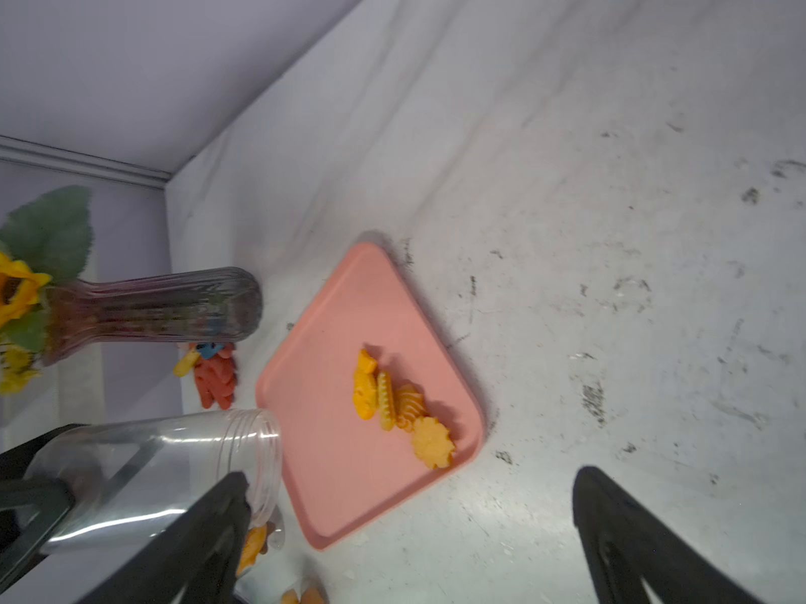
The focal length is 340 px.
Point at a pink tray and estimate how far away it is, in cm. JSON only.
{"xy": [352, 466], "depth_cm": 38.0}
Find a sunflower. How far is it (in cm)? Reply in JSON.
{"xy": [6, 298], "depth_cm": 29.6}
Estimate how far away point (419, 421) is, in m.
0.303
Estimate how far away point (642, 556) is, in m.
0.068
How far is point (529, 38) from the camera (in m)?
0.254
